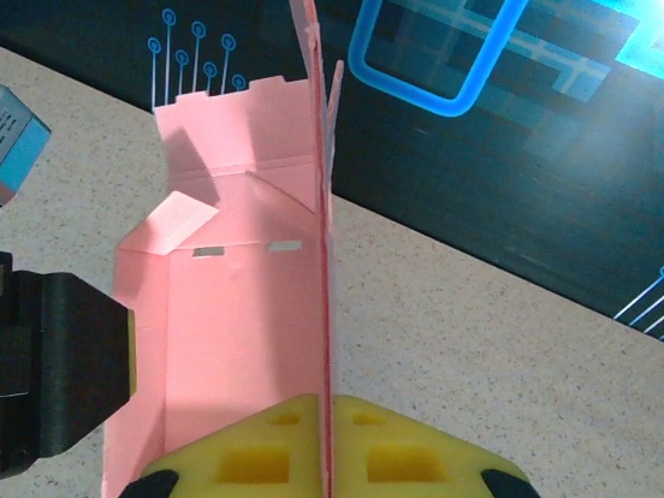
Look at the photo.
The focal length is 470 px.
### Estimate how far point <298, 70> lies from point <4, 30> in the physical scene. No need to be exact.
It comes to 416 millimetres.

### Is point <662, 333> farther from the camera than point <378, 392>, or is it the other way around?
I think point <662, 333>.

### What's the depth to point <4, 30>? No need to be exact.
Roughly 594 millimetres.

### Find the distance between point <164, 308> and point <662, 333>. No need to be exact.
It comes to 550 millimetres.

